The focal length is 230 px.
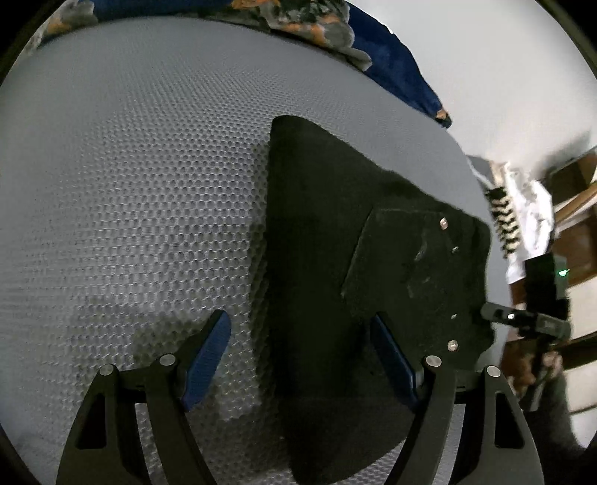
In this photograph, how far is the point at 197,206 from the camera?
0.472ft

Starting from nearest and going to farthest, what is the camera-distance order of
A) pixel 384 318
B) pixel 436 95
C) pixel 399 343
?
pixel 399 343 < pixel 384 318 < pixel 436 95

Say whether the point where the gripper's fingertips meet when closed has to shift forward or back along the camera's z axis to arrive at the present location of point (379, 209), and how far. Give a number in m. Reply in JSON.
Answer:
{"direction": "forward", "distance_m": 0.033}

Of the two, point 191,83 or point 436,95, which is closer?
point 191,83

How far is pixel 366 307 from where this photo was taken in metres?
0.137

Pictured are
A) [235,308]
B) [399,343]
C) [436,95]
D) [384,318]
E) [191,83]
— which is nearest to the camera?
[399,343]

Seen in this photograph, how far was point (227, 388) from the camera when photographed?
118mm

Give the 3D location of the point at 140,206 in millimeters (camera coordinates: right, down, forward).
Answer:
(-106, -31, 124)

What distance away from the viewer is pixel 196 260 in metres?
0.135

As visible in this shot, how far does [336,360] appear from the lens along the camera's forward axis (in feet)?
0.395

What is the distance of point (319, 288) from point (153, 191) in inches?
5.03

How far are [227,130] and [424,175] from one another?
31.5 centimetres

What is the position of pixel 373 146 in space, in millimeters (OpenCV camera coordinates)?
(98, -144, 279)

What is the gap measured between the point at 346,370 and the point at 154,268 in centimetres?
13.0

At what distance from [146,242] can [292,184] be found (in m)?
0.102

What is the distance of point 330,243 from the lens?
14.0 cm

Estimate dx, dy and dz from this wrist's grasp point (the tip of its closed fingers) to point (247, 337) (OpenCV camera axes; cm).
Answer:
(-3.4, 1.9, 0.6)

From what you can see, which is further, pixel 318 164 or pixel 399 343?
pixel 318 164

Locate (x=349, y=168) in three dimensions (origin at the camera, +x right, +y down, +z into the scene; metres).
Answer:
(0.036, -0.062, 0.160)

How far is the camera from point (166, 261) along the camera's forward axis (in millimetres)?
126

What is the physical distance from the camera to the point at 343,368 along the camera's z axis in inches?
4.72

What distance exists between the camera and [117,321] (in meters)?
0.100

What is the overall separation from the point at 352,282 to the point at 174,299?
0.361ft

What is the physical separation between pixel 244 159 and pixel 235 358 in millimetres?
148

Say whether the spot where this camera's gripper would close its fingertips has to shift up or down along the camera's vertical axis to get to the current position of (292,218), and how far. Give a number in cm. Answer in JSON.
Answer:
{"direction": "up", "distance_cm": 5.5}

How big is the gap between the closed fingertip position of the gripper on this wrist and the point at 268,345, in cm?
3.5
